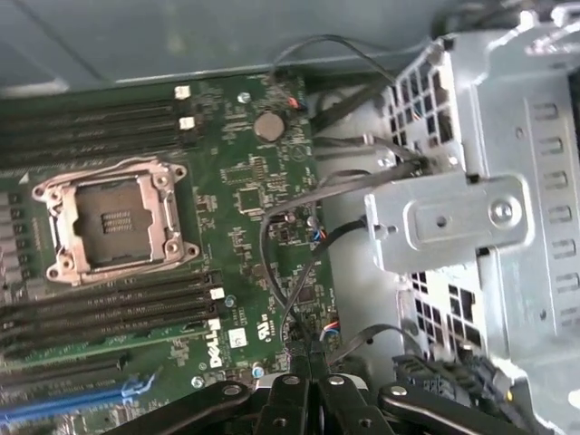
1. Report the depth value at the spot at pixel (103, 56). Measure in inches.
Roughly 8.0 inches from the viewpoint.
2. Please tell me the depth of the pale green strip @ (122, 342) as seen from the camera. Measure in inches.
Its depth is about 9.2 inches.
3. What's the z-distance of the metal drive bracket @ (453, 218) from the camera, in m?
0.187 meters, roughly.
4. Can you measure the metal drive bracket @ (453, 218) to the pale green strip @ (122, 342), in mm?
The distance is about 217 millimeters.
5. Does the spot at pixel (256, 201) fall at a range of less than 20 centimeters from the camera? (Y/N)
N
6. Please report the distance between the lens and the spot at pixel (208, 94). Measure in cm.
25.1 centimeters from the camera.
